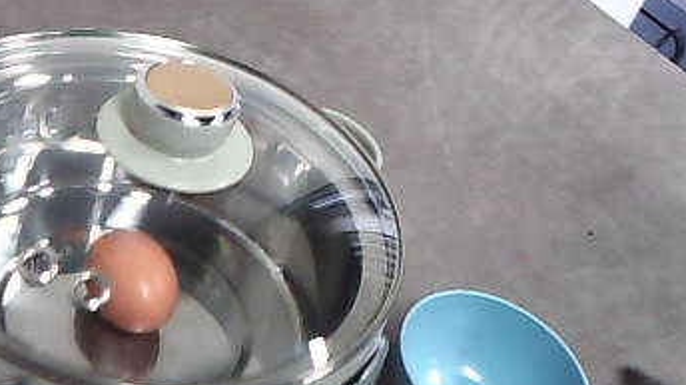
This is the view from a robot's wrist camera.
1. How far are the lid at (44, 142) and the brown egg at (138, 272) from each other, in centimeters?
~8.0 cm
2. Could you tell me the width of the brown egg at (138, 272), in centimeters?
Roughly 3.4 cm.
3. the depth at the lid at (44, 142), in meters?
It's 0.454 m away.
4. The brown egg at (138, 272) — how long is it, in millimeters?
I'd say 53 mm.
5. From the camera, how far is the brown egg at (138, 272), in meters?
I'd estimate 0.454 m.
